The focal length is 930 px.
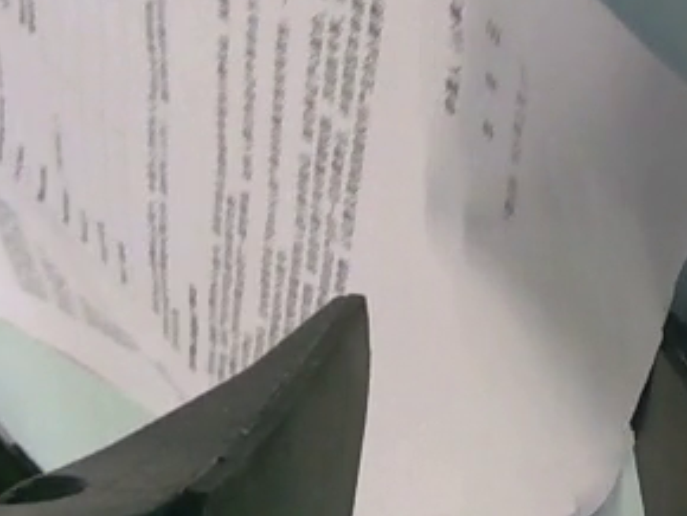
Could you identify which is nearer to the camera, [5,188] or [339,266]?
[339,266]

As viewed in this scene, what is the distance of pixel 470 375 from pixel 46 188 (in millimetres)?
197

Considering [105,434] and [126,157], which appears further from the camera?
[105,434]

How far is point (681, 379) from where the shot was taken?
4.15 inches

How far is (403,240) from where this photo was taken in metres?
0.185

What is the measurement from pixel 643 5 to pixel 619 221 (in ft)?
0.107

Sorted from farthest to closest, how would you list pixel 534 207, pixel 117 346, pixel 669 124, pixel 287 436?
pixel 117 346 > pixel 534 207 > pixel 669 124 > pixel 287 436

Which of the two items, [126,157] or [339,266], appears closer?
[339,266]

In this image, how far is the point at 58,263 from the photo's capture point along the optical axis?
0.358m

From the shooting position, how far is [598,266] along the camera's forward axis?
0.477 ft

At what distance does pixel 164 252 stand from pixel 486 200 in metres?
0.141

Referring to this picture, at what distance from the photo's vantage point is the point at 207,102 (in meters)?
0.226

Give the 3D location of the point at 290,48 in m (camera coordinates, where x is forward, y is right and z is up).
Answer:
(0.191, -0.010, 0.042)

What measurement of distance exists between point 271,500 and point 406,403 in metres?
0.118

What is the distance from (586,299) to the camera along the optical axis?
0.493 feet

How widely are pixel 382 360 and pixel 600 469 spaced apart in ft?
0.192

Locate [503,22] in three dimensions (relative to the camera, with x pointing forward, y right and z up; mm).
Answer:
(142, 24, 36)

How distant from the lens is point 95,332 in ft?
1.175

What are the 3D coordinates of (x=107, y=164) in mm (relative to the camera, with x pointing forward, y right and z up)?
(285, -65, 28)

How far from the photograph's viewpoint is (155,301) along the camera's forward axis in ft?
0.986

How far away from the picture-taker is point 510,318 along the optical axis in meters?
0.168

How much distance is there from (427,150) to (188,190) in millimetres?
99

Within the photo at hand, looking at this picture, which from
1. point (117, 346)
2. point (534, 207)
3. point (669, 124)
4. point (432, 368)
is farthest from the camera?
point (117, 346)
